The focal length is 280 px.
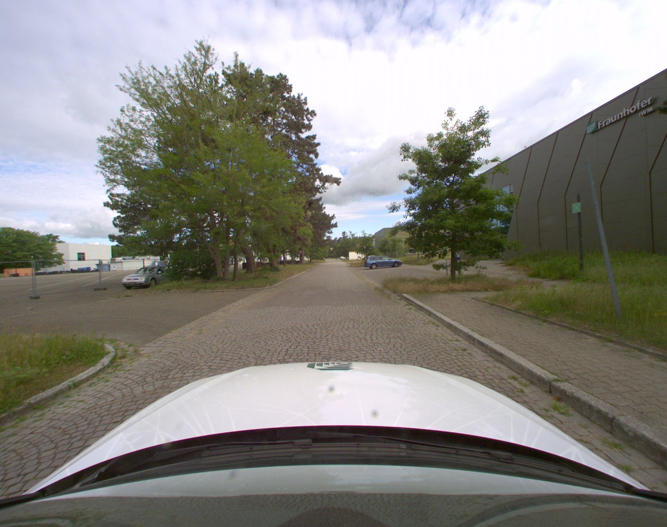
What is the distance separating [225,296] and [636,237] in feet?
75.0

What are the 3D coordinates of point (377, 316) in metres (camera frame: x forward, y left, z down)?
(7.18, -1.11, 1.32)

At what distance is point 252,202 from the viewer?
15299 millimetres

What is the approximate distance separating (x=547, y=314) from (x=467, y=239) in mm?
6441

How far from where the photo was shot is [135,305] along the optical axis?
10650 mm

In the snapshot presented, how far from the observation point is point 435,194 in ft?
36.1

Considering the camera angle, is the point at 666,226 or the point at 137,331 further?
the point at 666,226

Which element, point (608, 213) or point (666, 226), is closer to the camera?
point (666, 226)

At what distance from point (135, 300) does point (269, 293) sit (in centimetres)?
608

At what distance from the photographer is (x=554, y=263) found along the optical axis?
45.3 ft

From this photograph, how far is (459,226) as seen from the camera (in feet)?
33.7

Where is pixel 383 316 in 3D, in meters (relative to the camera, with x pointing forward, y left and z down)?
(7.10, -1.26, 1.31)

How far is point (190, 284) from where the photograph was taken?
15621 mm

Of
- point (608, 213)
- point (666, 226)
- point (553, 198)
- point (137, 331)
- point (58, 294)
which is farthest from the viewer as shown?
point (553, 198)

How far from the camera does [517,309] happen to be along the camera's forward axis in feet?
20.8

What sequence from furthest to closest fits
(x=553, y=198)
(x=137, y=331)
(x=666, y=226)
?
(x=553, y=198) → (x=666, y=226) → (x=137, y=331)

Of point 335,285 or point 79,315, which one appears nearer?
point 79,315

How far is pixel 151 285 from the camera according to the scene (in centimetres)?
1789

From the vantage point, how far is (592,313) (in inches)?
198

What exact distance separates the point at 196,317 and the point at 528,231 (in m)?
27.7

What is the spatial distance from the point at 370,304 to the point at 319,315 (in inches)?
81.3

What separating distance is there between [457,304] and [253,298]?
833cm

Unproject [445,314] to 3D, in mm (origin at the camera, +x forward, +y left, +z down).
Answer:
(6584, -2597, 1167)
